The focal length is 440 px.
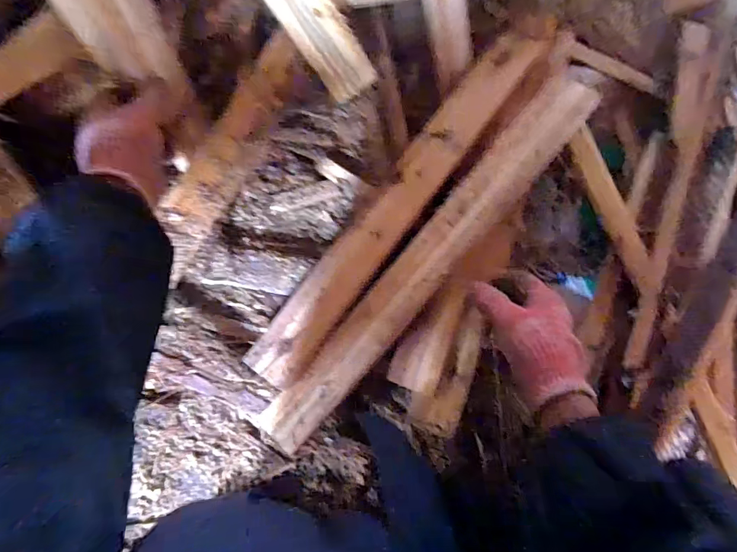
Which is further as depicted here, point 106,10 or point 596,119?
point 596,119

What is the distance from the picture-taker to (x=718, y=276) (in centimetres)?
48.3

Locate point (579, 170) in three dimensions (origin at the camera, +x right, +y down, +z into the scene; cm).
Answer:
(23.9, -11.9, 50.4)

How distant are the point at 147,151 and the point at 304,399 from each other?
27.0 centimetres

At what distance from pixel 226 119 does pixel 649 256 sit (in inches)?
18.62

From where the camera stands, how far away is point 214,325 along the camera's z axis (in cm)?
49.4

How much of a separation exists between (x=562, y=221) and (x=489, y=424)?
0.269 m

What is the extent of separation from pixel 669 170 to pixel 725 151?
6.4 cm

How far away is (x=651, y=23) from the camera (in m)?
0.586

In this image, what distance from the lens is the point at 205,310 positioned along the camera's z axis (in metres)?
0.491

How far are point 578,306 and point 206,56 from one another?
512 mm

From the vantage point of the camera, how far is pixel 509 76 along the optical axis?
50.4 cm

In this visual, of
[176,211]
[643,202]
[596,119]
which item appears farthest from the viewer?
[596,119]

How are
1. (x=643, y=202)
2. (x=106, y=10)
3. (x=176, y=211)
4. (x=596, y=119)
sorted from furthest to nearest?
(x=596, y=119) > (x=643, y=202) > (x=176, y=211) > (x=106, y=10)

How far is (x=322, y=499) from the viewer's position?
0.505 m

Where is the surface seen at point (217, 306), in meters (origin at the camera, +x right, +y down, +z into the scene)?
(-0.167, 0.034, 0.491)

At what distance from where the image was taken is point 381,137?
20.59 inches

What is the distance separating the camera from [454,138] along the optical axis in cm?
49.4

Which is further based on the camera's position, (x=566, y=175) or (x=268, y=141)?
(x=566, y=175)

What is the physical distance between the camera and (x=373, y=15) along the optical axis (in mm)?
523

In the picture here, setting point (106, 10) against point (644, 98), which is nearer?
point (106, 10)

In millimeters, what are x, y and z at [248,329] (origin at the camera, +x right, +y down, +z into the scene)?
(-135, 60, 499)

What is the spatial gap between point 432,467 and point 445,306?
0.663 ft
